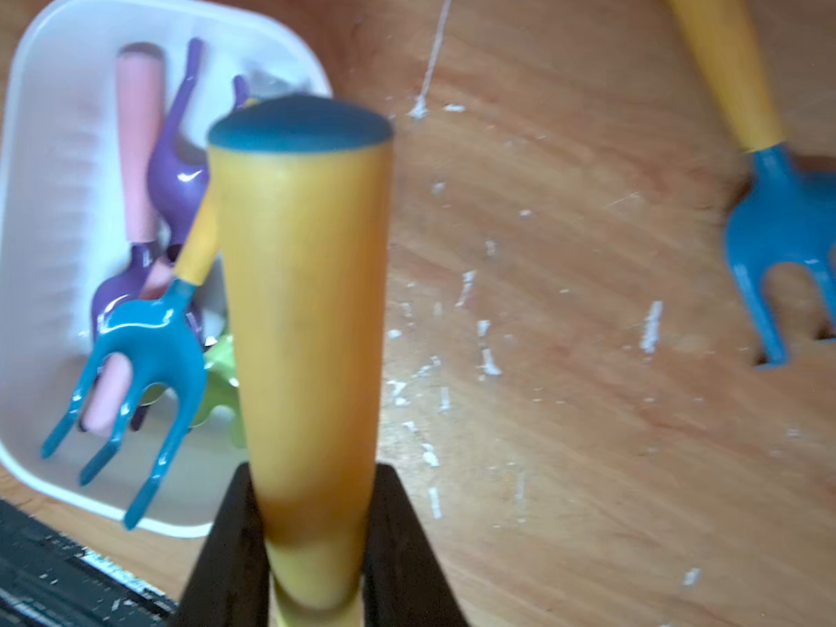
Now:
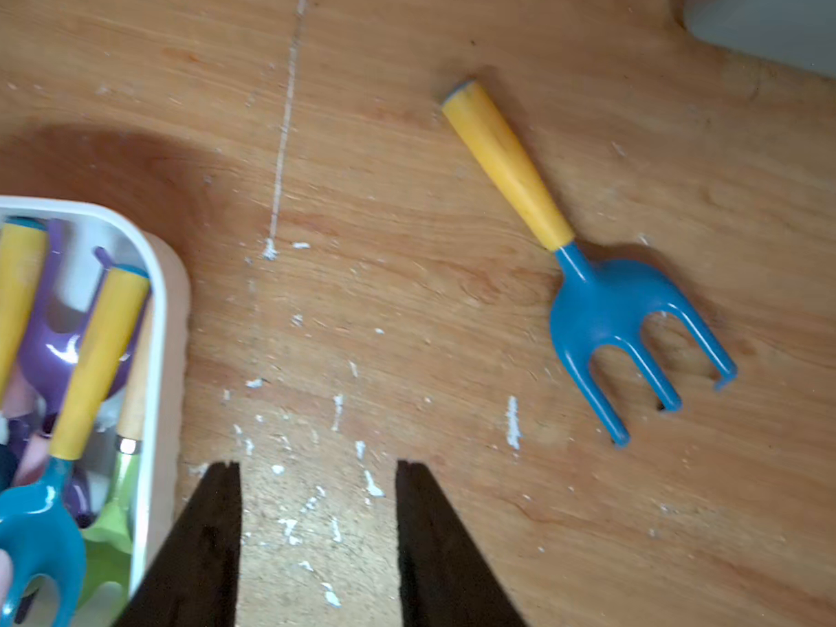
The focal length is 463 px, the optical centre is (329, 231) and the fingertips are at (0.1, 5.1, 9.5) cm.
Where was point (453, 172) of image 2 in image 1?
[645, 48]
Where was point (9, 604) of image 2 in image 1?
[128, 406]
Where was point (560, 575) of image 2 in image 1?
[665, 475]
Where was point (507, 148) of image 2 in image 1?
[731, 24]
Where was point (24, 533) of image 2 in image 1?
[143, 343]
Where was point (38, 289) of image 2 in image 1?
[163, 116]
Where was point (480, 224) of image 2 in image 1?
[663, 113]
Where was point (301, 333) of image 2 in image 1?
[440, 202]
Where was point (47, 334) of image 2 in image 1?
[172, 164]
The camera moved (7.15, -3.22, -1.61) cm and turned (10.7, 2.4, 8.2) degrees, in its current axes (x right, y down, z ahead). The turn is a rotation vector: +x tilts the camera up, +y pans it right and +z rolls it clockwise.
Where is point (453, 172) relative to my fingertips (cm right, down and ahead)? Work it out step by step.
In image 1: (645, 48)
Lens distortion: small
Without the rotation = (645, 48) rotated by (-10.7, -2.4, -8.2) degrees = (579, 108)
Parallax in x = 579 − 453 = 126 px
Pixels from centre = 579 − 329 = 250 px
Depth = (focal length × move right − pixels from centre × move ahead) ÷ parallax = (463 × 7.15 − 250 × (-1.61)) ÷ 126 = (3310.45 − (-402.5)) ÷ 126 = 3712.95 ÷ 126 = 29.5 cm
Right of the camera ≈ 7.9 cm
Down from the camera ≈ -3.5 cm
Offset = (right, down, depth) − fingertips = (7.9, -3.5, 29.5) − (0.1, 5.1, 9.5) = (7.8, -8.6, 20.0) cm
Between the fingers? no
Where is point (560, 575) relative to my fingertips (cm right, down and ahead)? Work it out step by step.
In image 1: (665, 475)
Lens distortion: small
Without the rotation = (665, 475) rotated by (-10.7, -2.4, -8.2) degrees = (712, 531)
Parallax in x = 712 − 560 = 152 px
Pixels from centre = 712 − 329 = 383 px
Depth = (focal length × move right − pixels from centre × move ahead) ÷ parallax = (463 × 7.15 − 383 × (-1.61)) ÷ 152 = (3310.45 − (-616.63)) ÷ 152 = 3927.08 ÷ 152 = 25.8 cm
Right of the camera ≈ 12.9 cm
Down from the camera ≈ 17.9 cm
Offset = (right, down, depth) − fingertips = (12.9, 17.9, 25.8) − (0.1, 5.1, 9.5) = (12.8, 12.8, 16.3) cm
Between the fingers? no
